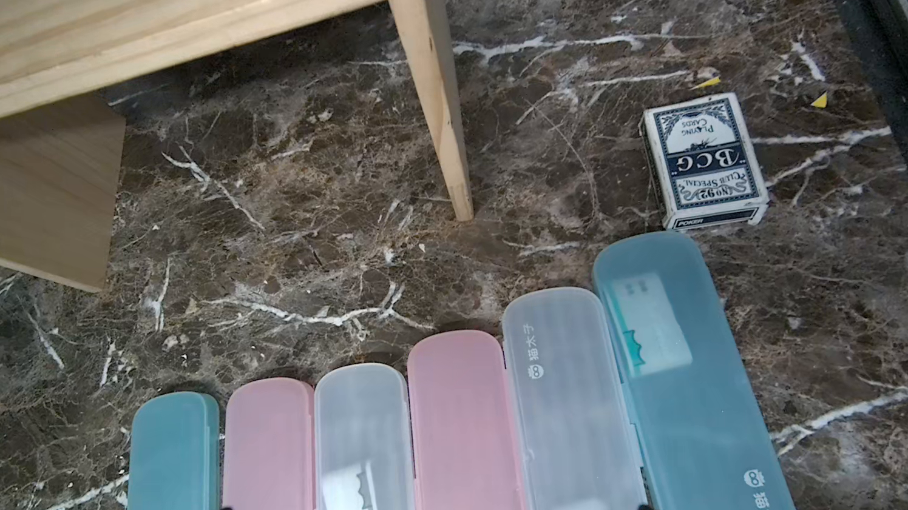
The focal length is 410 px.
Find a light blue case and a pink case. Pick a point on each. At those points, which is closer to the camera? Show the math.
Light blue case: pixel (711, 461), depth: about 26.1 cm
Pink case: pixel (468, 487), depth: about 29.0 cm
Compare the depths: 26.1 < 29.0
Answer: light blue case
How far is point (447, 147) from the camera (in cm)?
26.1
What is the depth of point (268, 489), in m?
0.322
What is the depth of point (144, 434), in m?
0.356
